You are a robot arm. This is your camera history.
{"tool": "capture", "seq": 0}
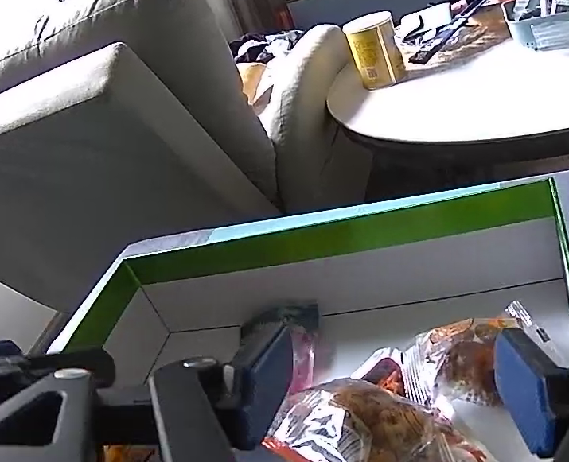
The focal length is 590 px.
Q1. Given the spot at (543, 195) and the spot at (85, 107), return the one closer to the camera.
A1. The spot at (543, 195).

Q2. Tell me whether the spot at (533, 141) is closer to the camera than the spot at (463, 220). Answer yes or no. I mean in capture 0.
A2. No.

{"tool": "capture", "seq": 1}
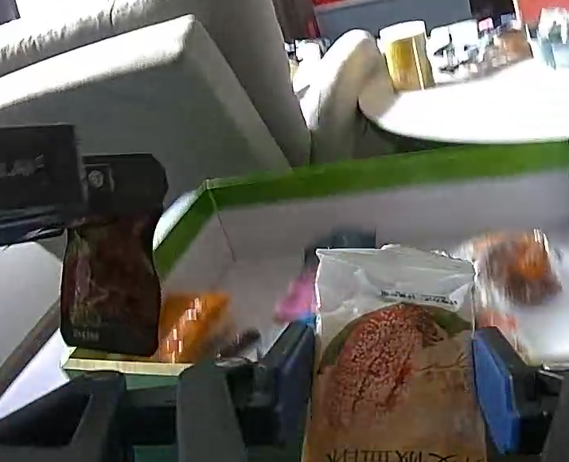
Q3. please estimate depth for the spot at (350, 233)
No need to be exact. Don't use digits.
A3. Forty-two centimetres.

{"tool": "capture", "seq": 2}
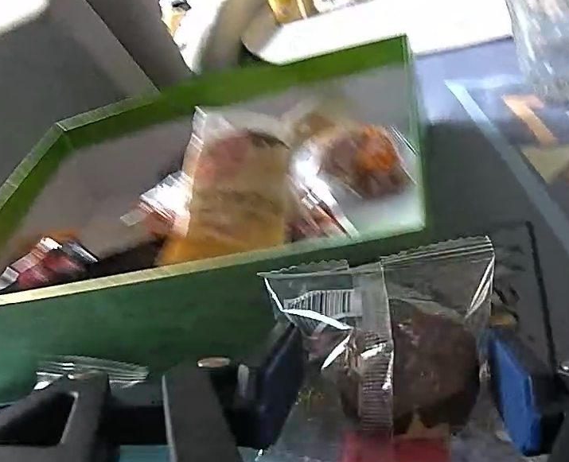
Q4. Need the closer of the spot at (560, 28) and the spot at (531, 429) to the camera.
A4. The spot at (531, 429).

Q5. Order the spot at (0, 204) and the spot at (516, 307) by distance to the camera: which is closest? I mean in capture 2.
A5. The spot at (516, 307).

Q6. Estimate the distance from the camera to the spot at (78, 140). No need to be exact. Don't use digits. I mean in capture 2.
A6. Forty-three centimetres.

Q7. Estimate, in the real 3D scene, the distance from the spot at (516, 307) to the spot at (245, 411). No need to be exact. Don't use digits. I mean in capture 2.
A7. Seventeen centimetres.

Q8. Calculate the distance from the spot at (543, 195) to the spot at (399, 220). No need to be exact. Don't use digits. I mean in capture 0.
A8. Eight centimetres.

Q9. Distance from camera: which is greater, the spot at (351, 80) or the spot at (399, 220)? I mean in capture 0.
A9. The spot at (351, 80).

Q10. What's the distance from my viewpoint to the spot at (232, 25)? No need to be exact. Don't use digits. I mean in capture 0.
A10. Two hundred thirty-three centimetres.

